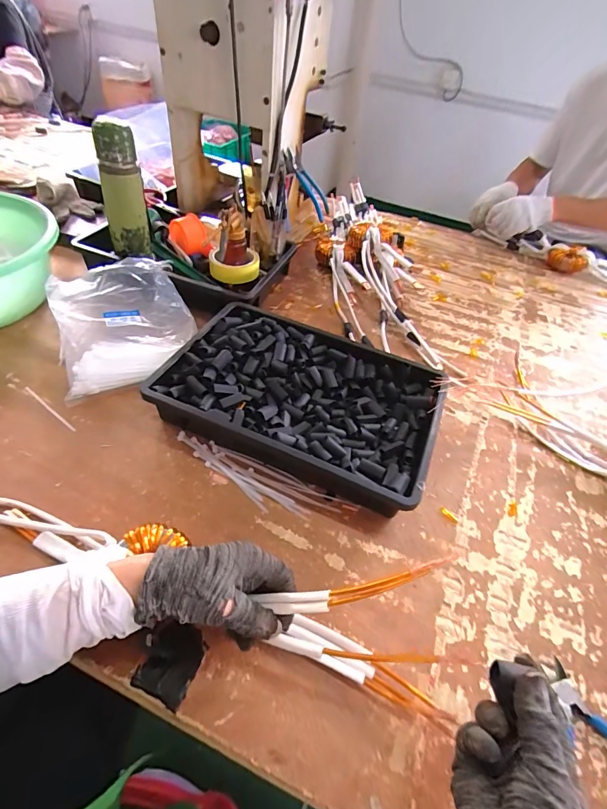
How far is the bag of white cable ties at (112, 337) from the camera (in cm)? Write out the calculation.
Edge pixels: (59, 355), (195, 323)
Physical size ≈ 22.3 cm
Size in pixels = √((195 − 59)² + (355 − 323)²) = 140 px
Focal length ≈ 390 px
Depth = focal length × physical size / size in pixels = 390 × 22.3 / 140 = 62.1 cm
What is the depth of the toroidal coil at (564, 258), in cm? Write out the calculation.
Edge pixels: (546, 258), (589, 262)
Physical size ≈ 10.8 cm
Size in pixels = √((589 − 546)² + (262 − 258)²) = 43 px
Depth = focal length × physical size / size in pixels = 390 × 10.8 / 43 = 98.0 cm
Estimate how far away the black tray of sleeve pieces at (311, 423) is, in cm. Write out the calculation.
Edge pixels: (145, 381), (425, 485)
Physical size ≈ 42.7 cm
Size in pixels = √((425 − 145)² + (485 − 381)²) = 299 px
Depth = focal length × physical size / size in pixels = 390 × 42.7 / 299 = 55.7 cm
